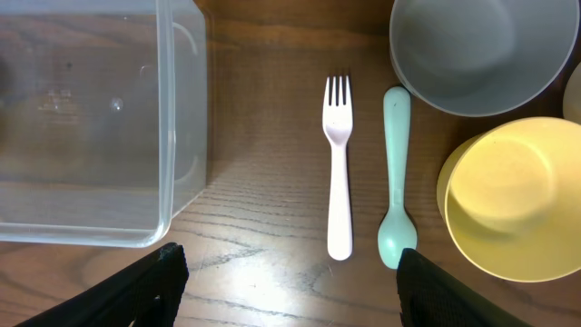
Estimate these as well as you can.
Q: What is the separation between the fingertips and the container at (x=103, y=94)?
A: 264 millimeters
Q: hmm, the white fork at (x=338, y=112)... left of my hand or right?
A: right
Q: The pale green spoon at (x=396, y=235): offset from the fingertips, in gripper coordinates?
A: 95 millimeters to the right, 96 millimeters down, 138 millimeters forward
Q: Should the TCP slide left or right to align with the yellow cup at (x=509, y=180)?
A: right
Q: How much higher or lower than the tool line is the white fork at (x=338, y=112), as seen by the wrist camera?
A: 5 millimeters up
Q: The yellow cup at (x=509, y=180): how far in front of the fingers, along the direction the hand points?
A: 150 millimeters
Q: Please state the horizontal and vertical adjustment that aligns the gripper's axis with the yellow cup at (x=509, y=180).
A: 188 millimeters to the right, 46 millimeters down
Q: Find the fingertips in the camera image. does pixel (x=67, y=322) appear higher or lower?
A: lower
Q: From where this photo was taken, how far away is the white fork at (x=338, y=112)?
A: 253 millimeters
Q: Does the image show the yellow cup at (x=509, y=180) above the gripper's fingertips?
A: yes
